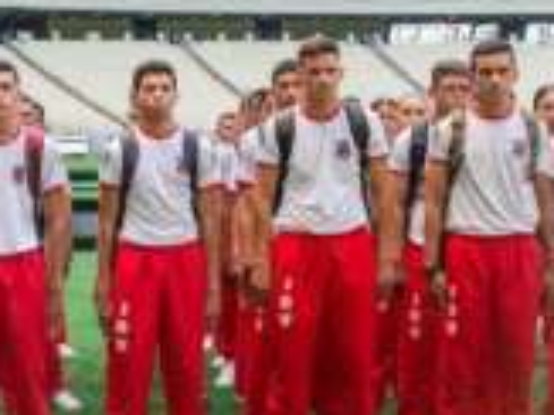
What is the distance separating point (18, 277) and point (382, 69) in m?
43.5

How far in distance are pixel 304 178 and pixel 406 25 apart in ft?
150

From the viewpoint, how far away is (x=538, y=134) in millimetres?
6754

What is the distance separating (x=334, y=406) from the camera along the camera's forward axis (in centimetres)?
658

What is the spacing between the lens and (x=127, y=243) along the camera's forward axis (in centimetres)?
629

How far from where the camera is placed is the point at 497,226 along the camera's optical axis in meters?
6.55

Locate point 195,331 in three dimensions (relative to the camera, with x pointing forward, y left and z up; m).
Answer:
(6.30, 0.33, -0.50)

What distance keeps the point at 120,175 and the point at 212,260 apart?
51 cm

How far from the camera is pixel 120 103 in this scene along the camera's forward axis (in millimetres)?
44498

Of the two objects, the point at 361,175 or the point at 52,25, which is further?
the point at 52,25

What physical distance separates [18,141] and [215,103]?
39053 mm

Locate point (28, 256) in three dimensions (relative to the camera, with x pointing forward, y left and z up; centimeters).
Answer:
(614, 98, -20)

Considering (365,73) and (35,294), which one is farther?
(365,73)

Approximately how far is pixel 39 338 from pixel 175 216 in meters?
0.74

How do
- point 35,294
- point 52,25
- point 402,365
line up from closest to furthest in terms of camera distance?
point 35,294 → point 402,365 → point 52,25

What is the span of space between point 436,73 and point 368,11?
43.0 m

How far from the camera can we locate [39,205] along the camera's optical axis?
6.24 metres

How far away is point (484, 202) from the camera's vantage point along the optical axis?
6546 millimetres

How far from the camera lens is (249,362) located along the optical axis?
8.34 metres

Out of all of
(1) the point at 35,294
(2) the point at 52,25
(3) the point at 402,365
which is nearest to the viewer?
(1) the point at 35,294

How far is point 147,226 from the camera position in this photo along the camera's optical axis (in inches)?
247

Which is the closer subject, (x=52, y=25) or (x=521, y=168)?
(x=521, y=168)

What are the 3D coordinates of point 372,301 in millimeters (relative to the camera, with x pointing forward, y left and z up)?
(6489, -381, -383)
